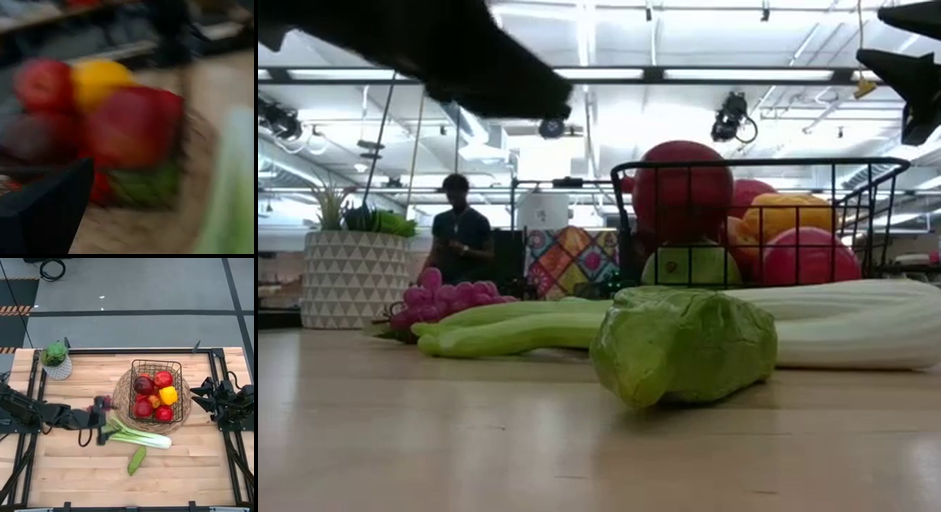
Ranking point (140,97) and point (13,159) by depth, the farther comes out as point (13,159).
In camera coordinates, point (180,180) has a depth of thirty centimetres.
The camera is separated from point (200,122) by thirty-seven centimetres.
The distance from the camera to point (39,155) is twenty-three centimetres.
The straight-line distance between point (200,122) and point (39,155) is twenty-five centimetres.
